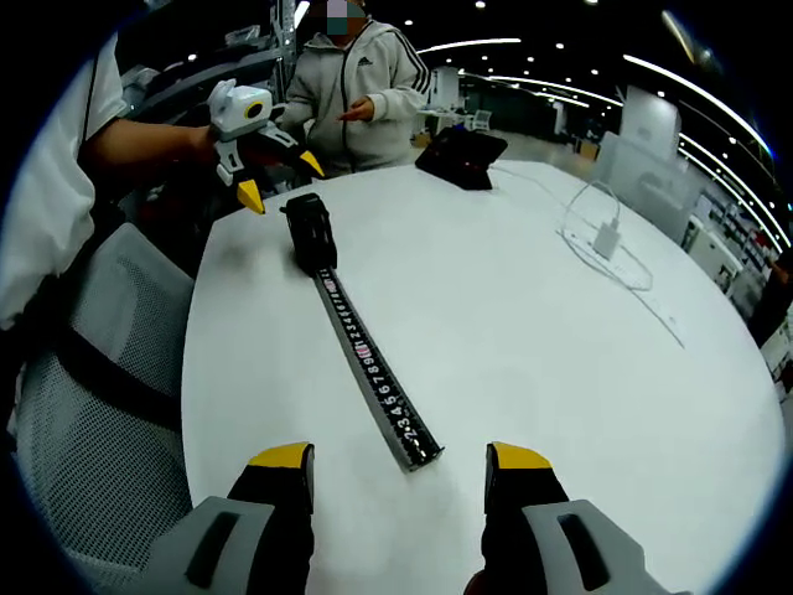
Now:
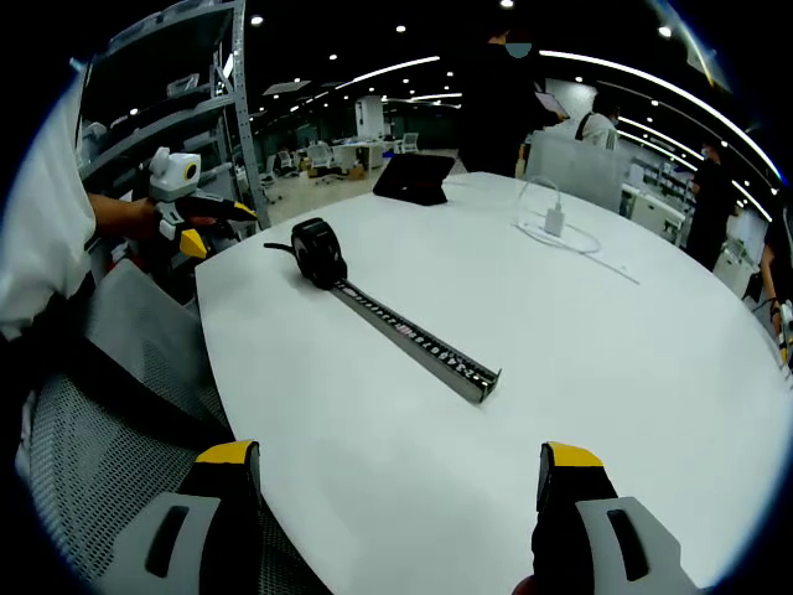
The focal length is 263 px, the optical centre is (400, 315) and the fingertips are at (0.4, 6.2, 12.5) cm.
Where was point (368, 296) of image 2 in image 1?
[346, 295]
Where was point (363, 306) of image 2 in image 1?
[334, 308]
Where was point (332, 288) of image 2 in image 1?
[316, 276]
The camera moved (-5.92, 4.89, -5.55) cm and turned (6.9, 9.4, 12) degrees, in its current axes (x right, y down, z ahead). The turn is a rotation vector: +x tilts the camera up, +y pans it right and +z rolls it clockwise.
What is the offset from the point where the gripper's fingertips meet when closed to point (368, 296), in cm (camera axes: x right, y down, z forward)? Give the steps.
In image 1: (346, 295)
Lens distortion: small
Without the rotation = (346, 295) rotated by (-6.9, -9.4, -12) degrees = (299, 343)
Disparity in x = 299 - 368 = -69 px
Pixels from centre = 299 - 400 = -101 px
Depth = (focal length * move right - pixels from centre * move ahead) / disparity = (263 * (-5.92) - (-101) * (-5.55)) / (-69) = (-1556.96 - 560.55) / (-69) = -2117.51 / (-69) = 30.7 cm
Right of the camera = (x - centre x) * depth / focal length = (368 - 400) * 30.7 / 263 = -3.7 cm
Down from the camera = (y - centre y) * depth / focal length = (296 - 315) * 30.7 / 263 = -2.2 cm
From the fingertips = (right, down, depth) - fingertips = (-3.7, -2.2, 30.7) - (0.4, 6.2, 12.5) = (-4.1, -8.4, 18.2) cm
Would the fingertips close on that exact spot? no
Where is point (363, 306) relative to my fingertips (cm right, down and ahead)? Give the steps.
In image 1: (334, 308)
Lens distortion: small
Without the rotation = (334, 308) rotated by (-6.9, -9.4, -12) degrees = (289, 360)
Disparity in x = 289 - 363 = -74 px
Pixels from centre = 289 - 400 = -111 px
Depth = (focal length * move right - pixels from centre * move ahead) / disparity = (263 * (-5.92) - (-111) * (-5.55)) / (-74) = (-1556.96 - 616.05) / (-74) = -2173.01 / (-74) = 29.4 cm
Right of the camera = (x - centre x) * depth / focal length = (363 - 400) * 29.4 / 263 = -4.1 cm
Down from the camera = (y - centre y) * depth / focal length = (306 - 315) * 29.4 / 263 = -1.0 cm
From the fingertips = (right, down, depth) - fingertips = (-4.1, -1.0, 29.4) - (0.4, 6.2, 12.5) = (-4.5, -7.2, 16.9) cm
Would the fingertips close on that exact spot? no
